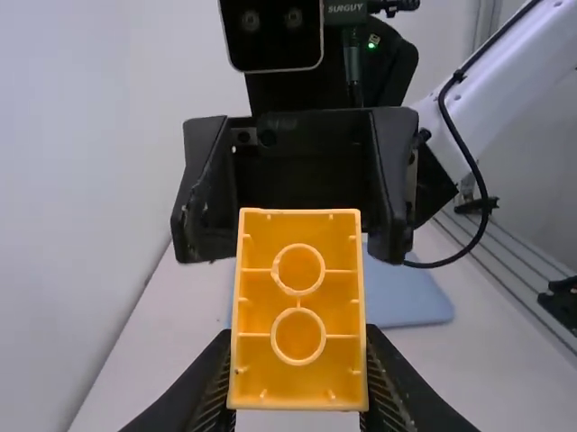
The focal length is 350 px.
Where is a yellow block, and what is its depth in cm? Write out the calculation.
Location: (299, 337)
Edges: (297, 409), (299, 211)
Span in the image = √((299 − 297)² + (409 − 211)²) = 198 px
Actual span ≈ 4.7 cm
Distance from the camera = focal length × actual span / span in the image = 350 × 4.7 / 198 = 8.3 cm
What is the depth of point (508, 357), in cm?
50.3
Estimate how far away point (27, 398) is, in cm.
39.7
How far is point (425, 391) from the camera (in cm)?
6.1
